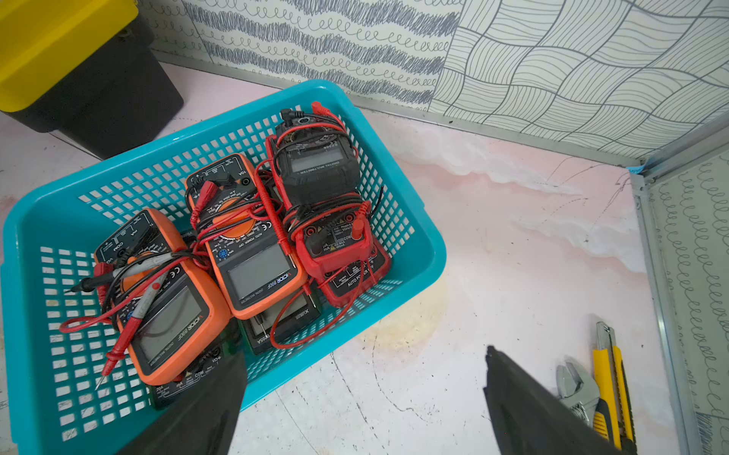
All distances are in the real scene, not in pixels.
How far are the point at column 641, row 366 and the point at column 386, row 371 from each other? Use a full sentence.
The estimated distance from the point at column 386, row 371 to the point at column 641, row 366 is 31.2 centimeters.
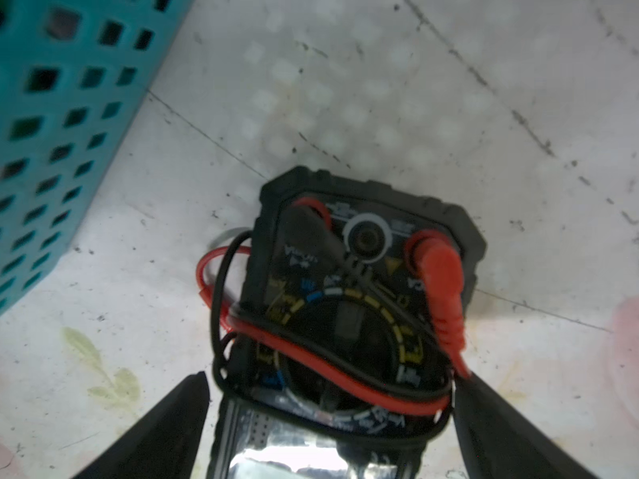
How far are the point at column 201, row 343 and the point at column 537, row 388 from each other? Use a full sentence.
The estimated distance from the point at column 537, row 388 to the point at column 201, row 343 is 16.1 centimeters.
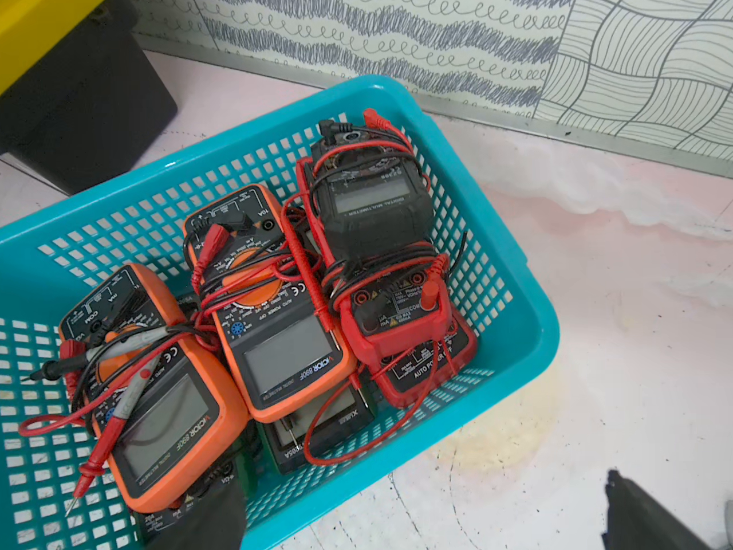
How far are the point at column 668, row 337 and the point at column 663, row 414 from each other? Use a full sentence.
The estimated distance from the point at column 663, row 414 to the point at column 668, row 337 is 6.7 centimeters.
